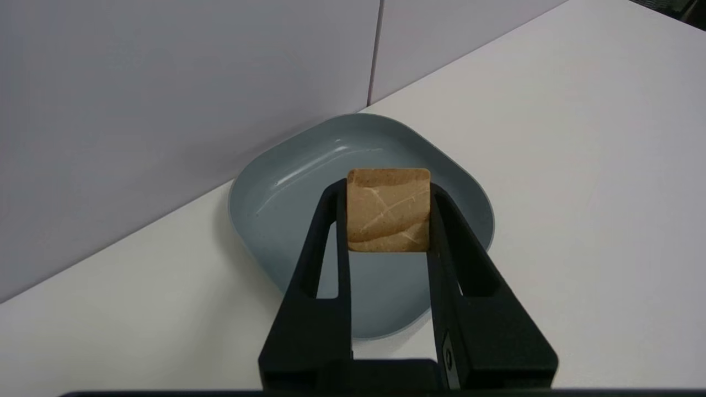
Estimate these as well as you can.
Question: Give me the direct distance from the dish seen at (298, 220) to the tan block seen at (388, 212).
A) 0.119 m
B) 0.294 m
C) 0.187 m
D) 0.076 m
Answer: A

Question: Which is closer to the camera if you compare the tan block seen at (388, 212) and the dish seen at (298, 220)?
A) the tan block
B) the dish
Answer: A

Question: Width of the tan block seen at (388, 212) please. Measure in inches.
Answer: 1.0 in

